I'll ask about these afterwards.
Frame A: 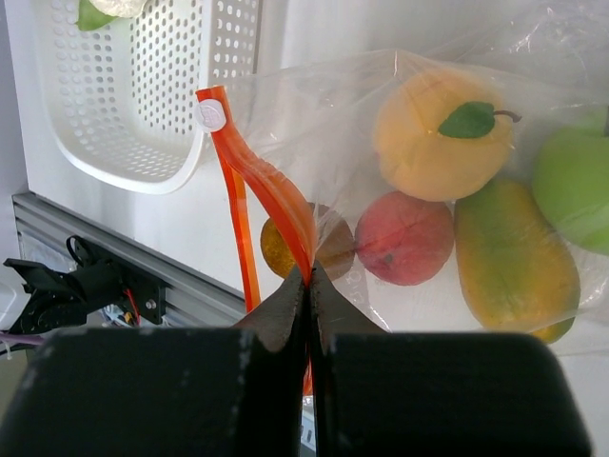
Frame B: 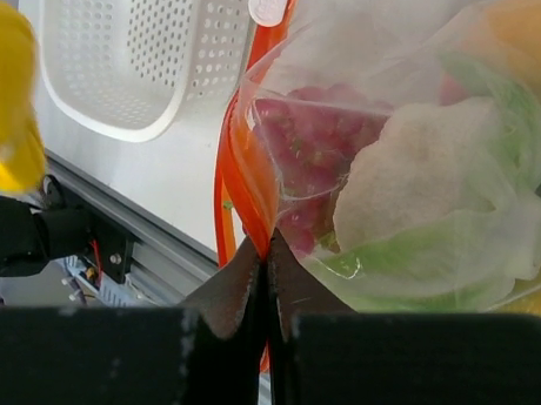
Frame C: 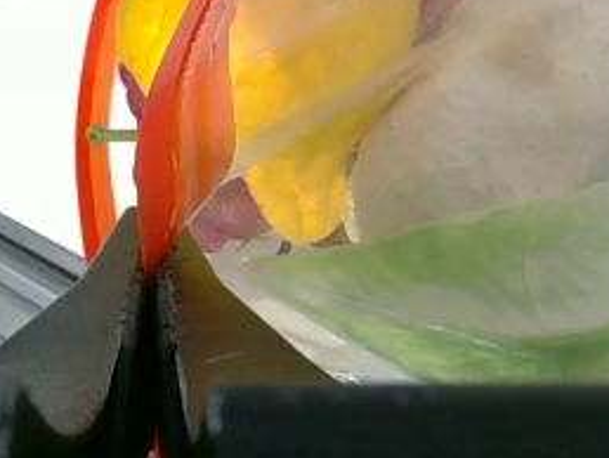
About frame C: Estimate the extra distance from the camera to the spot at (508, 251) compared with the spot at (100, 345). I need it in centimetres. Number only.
11.3

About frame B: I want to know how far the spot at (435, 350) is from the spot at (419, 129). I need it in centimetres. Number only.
19.9

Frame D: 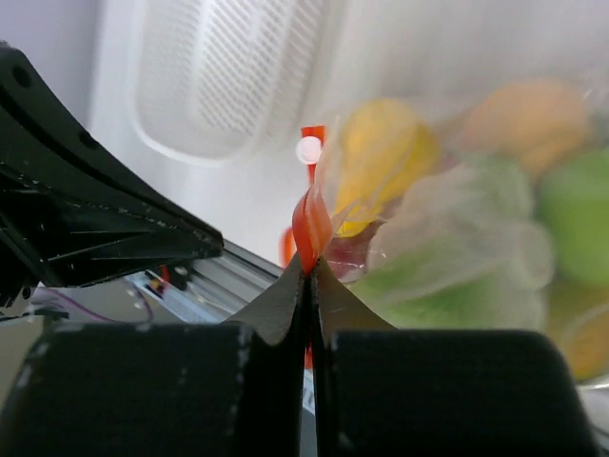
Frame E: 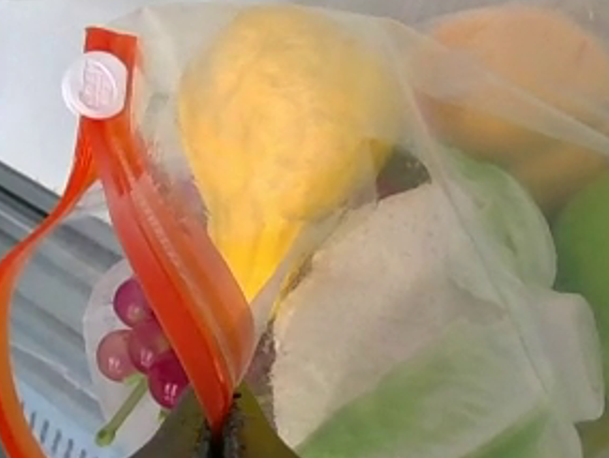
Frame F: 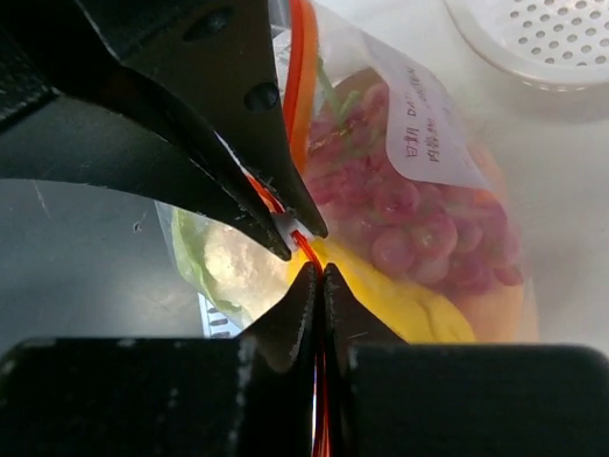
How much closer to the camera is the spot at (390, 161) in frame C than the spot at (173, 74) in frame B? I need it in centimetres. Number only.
26.7

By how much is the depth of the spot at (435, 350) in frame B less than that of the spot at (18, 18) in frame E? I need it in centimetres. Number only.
43.7

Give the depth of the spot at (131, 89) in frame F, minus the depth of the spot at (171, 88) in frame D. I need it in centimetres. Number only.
-43.3

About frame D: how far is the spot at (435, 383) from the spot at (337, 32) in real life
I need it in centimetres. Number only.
44.6

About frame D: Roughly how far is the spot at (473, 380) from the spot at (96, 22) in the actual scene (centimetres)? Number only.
83.9

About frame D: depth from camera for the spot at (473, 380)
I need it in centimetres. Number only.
3.1

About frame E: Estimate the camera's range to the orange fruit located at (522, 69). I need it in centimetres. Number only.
33.6

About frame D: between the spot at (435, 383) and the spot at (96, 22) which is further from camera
spot at (96, 22)

